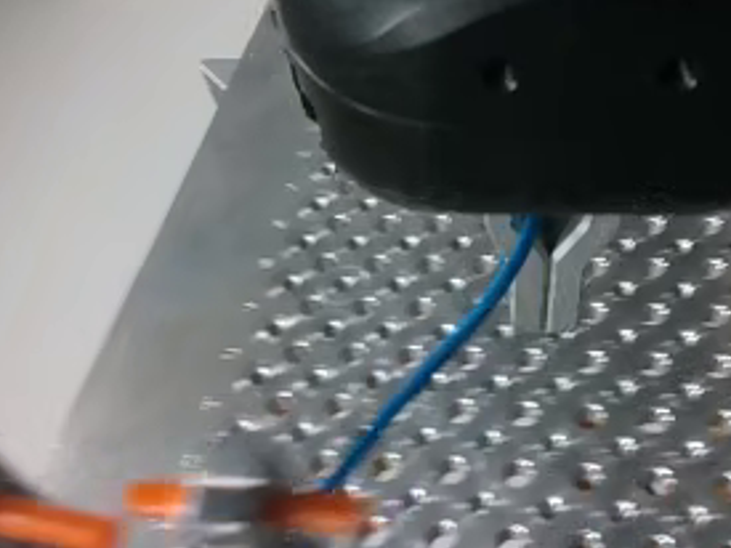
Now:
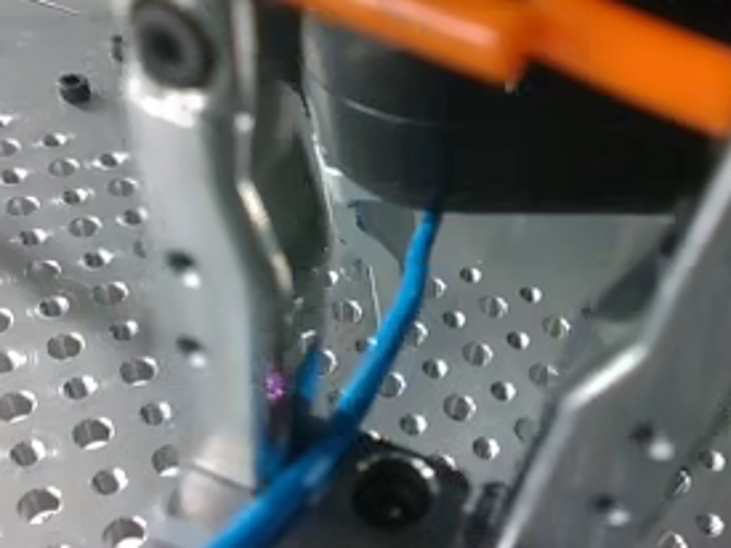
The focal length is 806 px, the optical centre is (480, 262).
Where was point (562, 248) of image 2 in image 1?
out of view
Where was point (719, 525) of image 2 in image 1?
out of view
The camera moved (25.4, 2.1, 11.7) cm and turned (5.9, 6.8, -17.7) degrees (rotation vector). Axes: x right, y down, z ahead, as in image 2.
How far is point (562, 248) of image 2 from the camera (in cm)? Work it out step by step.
Match in image 1: out of view, so can't triangulate
Depth ≈ 27.2 cm
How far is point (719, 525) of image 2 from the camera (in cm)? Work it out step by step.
Match in image 1: out of view, so can't triangulate
Depth ≈ 20.9 cm
